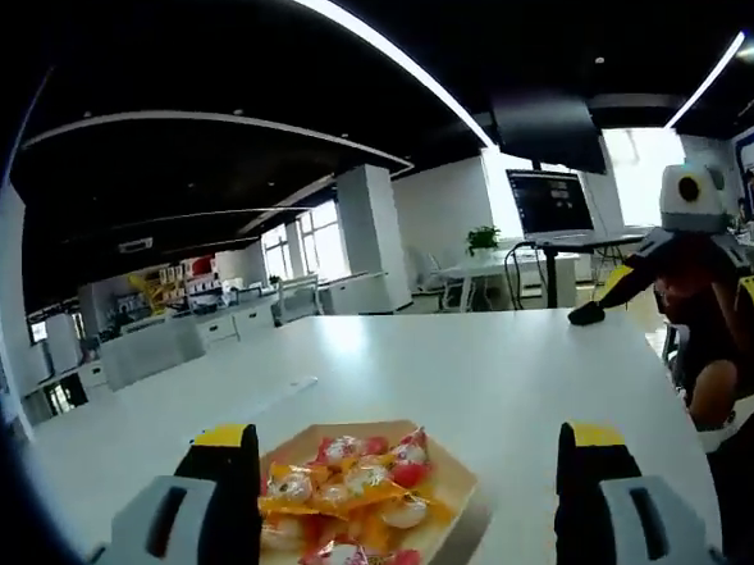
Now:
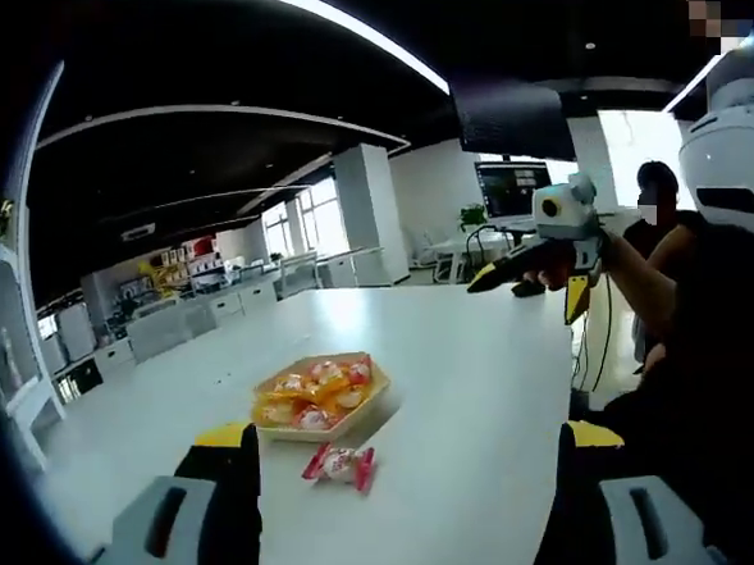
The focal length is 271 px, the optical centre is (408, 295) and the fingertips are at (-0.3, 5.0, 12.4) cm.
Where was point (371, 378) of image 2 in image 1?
[432, 470]
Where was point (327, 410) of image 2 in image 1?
[365, 542]
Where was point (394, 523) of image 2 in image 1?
out of view
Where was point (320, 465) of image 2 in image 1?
out of view
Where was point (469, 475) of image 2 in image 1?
out of view
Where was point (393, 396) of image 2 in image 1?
[478, 501]
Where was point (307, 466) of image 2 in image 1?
out of view
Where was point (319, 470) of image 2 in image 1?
out of view
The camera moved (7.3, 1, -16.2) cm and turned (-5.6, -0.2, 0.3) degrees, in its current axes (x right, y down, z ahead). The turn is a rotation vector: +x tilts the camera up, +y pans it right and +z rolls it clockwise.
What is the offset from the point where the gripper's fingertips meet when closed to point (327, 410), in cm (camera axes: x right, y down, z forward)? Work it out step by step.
Match in image 1: (365, 542)
Lens distortion: too large to triangulate
Depth by eye ≈ 30.0 cm
Right of the camera ≈ -10.0 cm
Down from the camera ≈ 14.1 cm
From the fingertips = (right, down, depth) - fingertips = (-10.0, 14.1, 30.0) - (-0.3, 5.0, 12.4) = (-9.7, 9.1, 17.6) cm
Between the fingers? no
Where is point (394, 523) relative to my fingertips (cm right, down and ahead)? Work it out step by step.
Match in image 1: out of view, so can't triangulate
Depth by eye ≈ 16.1 cm
Right of the camera ≈ -1.1 cm
Down from the camera ≈ 18.5 cm
From the fingertips = (right, down, depth) - fingertips = (-1.1, 18.5, 16.1) - (-0.3, 5.0, 12.4) = (-0.8, 13.5, 3.7) cm
Between the fingers? no
